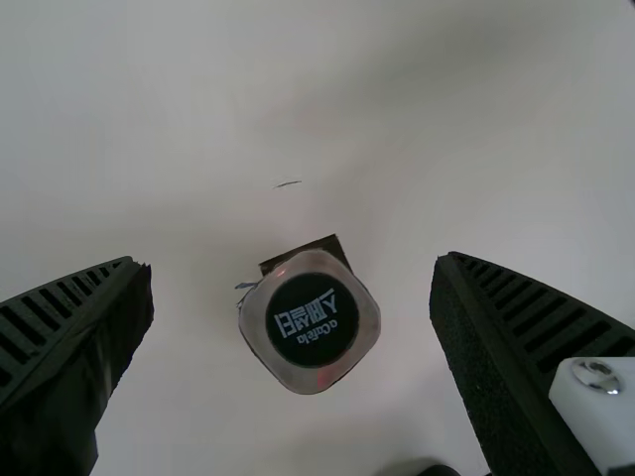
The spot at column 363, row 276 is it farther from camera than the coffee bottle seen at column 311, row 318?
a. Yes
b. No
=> a
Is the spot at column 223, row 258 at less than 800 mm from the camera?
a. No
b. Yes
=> b
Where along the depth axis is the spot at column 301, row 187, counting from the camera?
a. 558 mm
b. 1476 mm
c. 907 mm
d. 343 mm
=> d
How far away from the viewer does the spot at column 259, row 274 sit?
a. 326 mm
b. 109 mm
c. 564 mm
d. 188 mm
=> a
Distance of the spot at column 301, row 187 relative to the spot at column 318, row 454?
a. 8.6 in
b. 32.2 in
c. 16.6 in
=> a
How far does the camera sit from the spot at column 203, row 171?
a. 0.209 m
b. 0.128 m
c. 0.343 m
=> c
